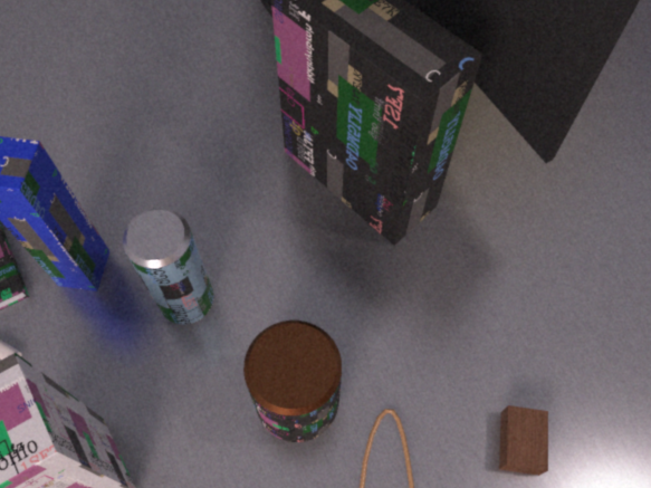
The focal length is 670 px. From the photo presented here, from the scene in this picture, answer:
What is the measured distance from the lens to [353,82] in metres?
0.522

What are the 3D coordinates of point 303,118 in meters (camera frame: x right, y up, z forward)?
(-0.021, 0.118, 0.632)

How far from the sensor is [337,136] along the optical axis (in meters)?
0.603

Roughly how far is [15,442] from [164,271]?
0.171 metres

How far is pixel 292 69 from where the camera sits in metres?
0.584

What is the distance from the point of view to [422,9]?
0.654 m

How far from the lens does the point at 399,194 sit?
23.19 inches

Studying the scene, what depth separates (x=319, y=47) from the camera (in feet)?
1.724

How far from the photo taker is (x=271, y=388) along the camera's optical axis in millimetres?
491

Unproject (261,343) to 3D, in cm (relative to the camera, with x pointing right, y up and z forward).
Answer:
(-4.8, -7.5, 50.7)

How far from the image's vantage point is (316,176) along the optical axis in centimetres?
69.9

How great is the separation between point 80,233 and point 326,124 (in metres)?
0.239

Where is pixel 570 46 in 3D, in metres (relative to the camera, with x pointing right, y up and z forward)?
(0.179, 0.145, 0.497)

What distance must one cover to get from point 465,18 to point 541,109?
0.362 feet

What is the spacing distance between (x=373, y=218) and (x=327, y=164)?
0.069m

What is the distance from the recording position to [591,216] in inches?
26.95
